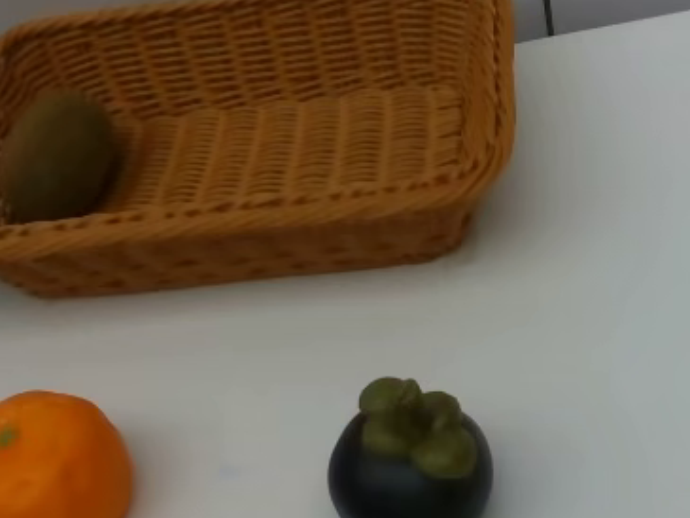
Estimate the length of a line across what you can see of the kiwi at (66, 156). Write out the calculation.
Physical size ≈ 5.9 cm
Opposite edges: (0, 156), (116, 156)
Size in the image = 116 - 0 = 116 px
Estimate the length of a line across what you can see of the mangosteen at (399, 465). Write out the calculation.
Physical size ≈ 5.9 cm
Opposite edges: (339, 440), (486, 501)
Size in the image = sqrt((486 - 339)^2 + (501 - 440)^2) = 159 px
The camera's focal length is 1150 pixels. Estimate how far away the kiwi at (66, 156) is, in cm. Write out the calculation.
Distance = focal length * physical size / size in the image = 1150 * 5.9 / 116 = 58.5 cm
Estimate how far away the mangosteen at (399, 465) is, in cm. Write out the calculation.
Distance = focal length * physical size / size in the image = 1150 * 5.9 / 159 = 42.7 cm
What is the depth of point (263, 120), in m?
0.678
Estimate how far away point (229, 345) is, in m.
0.540
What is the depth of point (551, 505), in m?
0.453
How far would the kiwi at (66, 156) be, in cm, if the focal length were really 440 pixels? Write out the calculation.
Distance = focal length * physical size / size in the image = 440 * 5.9 / 116 = 22.4 cm
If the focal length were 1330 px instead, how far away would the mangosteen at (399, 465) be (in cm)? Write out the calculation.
Distance = focal length * physical size / size in the image = 1330 * 5.9 / 159 = 49.4 cm
